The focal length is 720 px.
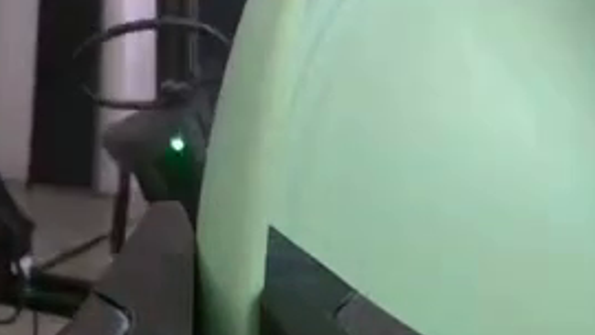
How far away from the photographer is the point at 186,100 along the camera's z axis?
497 millimetres

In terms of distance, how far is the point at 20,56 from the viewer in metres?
4.51

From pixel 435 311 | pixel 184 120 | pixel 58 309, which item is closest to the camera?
pixel 435 311

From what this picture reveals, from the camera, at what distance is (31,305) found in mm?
830

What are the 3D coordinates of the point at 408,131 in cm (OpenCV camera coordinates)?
(2.2, -0.8, 15.5)

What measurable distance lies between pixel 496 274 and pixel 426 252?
22 millimetres

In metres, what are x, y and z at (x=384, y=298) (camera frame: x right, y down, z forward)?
(0.016, 0.025, 0.149)

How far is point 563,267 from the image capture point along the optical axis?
0.18 meters

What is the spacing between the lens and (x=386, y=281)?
0.15 meters

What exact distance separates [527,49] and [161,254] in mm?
122

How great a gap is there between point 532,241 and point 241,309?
0.380 feet

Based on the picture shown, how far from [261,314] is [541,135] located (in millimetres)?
124

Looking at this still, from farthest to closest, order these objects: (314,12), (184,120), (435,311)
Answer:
(184,120)
(435,311)
(314,12)

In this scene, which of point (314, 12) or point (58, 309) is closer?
point (314, 12)

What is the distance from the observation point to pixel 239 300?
3.14 inches

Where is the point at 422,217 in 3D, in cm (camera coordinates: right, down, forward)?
(2.5, 1.0, 15.8)

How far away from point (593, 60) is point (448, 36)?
0.05 metres

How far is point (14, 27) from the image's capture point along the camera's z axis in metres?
4.48

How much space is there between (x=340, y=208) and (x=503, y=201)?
5.0cm

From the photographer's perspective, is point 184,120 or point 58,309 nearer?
point 184,120

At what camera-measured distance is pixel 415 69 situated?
15.6 centimetres

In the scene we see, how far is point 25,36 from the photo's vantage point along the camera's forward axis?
4.48 meters
